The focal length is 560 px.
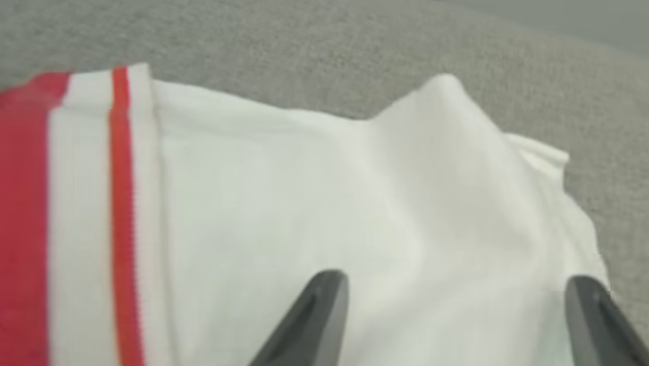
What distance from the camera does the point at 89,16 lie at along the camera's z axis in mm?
174

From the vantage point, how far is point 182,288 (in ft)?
0.366

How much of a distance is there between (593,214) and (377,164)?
0.184 feet

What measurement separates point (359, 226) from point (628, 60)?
133 millimetres

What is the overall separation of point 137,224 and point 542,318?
81 mm

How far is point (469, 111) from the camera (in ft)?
0.417

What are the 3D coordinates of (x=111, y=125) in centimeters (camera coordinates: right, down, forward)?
(-4.4, -1.1, 13.3)

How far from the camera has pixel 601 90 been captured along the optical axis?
0.170 metres

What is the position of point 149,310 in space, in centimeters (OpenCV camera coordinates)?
(-3.0, 2.3, 10.5)

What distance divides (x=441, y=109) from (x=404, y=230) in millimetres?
30

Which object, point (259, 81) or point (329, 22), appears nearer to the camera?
point (259, 81)

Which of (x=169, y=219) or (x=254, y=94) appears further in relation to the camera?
(x=254, y=94)

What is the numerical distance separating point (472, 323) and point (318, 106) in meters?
0.073

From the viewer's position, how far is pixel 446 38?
0.184 metres

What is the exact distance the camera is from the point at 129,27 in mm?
172

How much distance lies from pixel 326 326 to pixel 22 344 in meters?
0.047

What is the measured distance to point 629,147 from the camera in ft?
0.491

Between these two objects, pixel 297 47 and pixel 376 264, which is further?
pixel 297 47

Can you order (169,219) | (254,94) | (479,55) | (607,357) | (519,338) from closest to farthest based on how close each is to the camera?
(607,357)
(519,338)
(169,219)
(254,94)
(479,55)

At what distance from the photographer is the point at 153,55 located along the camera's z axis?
0.535 feet

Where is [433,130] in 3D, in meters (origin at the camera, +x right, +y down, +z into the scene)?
(0.025, -0.013, 0.129)

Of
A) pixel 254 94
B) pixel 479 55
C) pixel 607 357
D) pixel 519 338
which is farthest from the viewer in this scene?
pixel 479 55

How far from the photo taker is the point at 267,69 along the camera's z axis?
16.2cm
